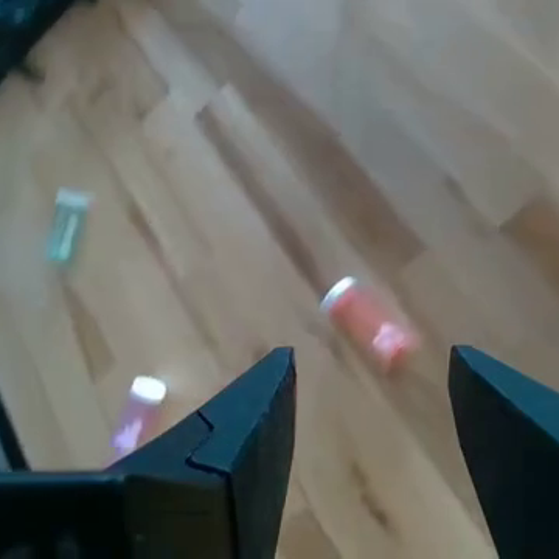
Only counting the approach direction, the white cap located at (148, 387) is forward of the fingertip plane by 25.6 cm.
Depth aside, aligning with the white cap located at (148, 387) needs a move of 16.2 cm left and 17.0 cm down.
